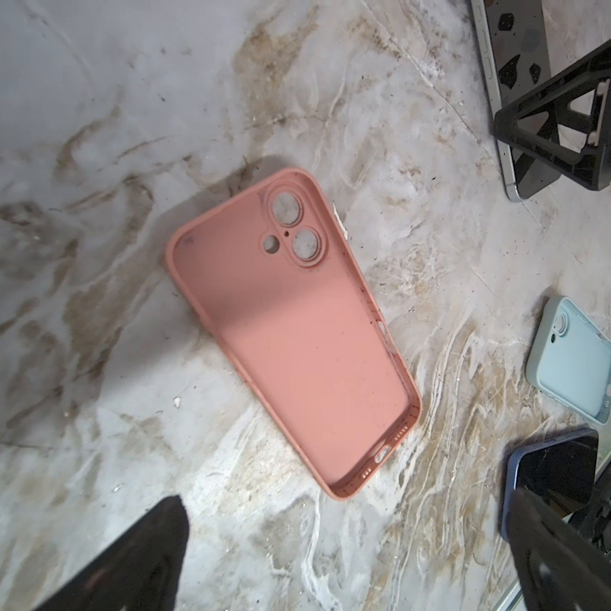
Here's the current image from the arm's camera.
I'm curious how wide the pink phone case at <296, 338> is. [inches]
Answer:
3.1in.
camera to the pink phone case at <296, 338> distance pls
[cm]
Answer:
17.2cm.
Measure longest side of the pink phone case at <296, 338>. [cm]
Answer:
15.7cm.
